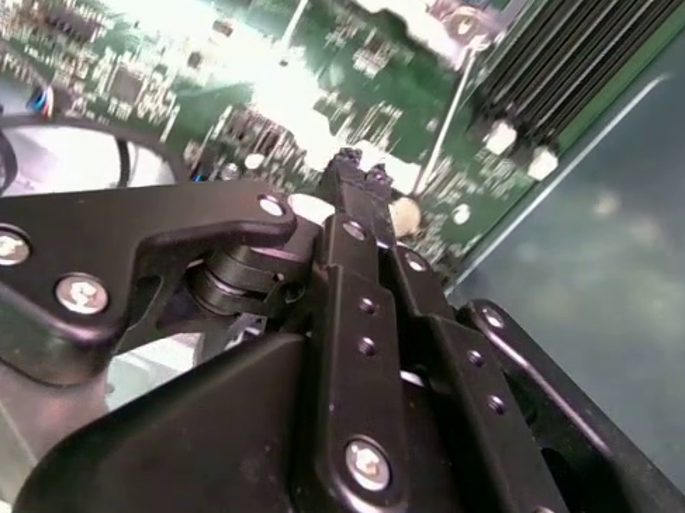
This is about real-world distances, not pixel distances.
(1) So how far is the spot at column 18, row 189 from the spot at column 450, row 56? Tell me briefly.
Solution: Roughly 204 mm in a straight line.
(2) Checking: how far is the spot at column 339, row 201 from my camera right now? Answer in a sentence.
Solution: It's about 142 mm away.
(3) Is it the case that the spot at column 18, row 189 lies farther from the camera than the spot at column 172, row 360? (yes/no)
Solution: yes
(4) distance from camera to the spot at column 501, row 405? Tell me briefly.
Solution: Approximately 88 mm.
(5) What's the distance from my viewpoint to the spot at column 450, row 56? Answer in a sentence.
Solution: The depth is 200 mm.
